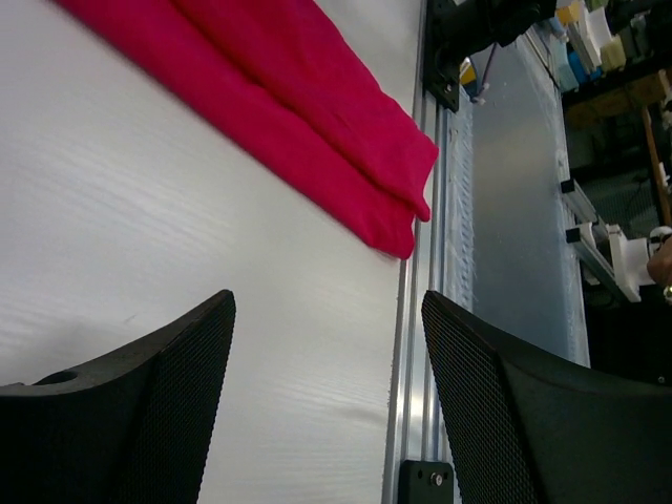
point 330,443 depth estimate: 0.29 m
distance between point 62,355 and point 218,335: 0.10 m
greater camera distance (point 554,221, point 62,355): point 554,221
